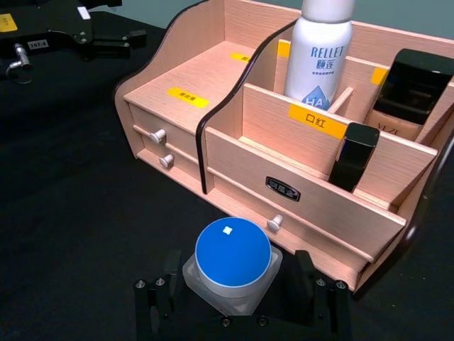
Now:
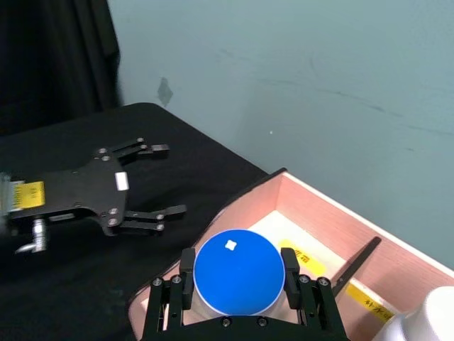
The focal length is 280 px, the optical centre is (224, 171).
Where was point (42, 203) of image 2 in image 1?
[16, 29]
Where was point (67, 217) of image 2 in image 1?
[42, 44]
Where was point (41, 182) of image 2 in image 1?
[9, 14]
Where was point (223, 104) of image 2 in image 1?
out of view
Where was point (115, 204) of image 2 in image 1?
[83, 29]
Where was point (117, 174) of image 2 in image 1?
[79, 8]
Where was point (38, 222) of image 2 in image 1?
[18, 46]
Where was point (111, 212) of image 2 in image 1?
[80, 34]
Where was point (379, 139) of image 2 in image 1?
out of view
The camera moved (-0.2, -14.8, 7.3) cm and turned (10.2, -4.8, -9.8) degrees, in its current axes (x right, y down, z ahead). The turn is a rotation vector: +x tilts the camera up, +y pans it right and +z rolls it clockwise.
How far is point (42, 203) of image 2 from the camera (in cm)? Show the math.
Same point in image 1: (16, 29)
Lens distortion: small
Without the rotation = (16, 29) rotated by (-10.2, 4.8, 9.8) degrees = (83, 66)
Disparity in y = 66 - 203 = -137 px
Pixels from centre = 66 - 171 = -105 px
Depth = (focal length * move down - pixels from centre * move ahead) / disparity = (280 * (-14.8) - (-105) * 7.3) / (-137) = (-4144 - (-766.5)) / (-137) = -3377.5 / (-137) = 24.7 cm
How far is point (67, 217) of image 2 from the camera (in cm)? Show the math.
Same point in image 1: (42, 44)
Lens distortion: small
Without the rotation = (42, 44) rotated by (-10.2, 4.8, 9.8) degrees = (101, 81)
Disparity in y = 81 - 217 = -136 px
Pixels from centre = 81 - 171 = -90 px
Depth = (focal length * move down - pixels from centre * move ahead) / disparity = (280 * (-14.8) - (-90) * 7.3) / (-136) = (-4144 - (-657)) / (-136) = -3487 / (-136) = 25.6 cm
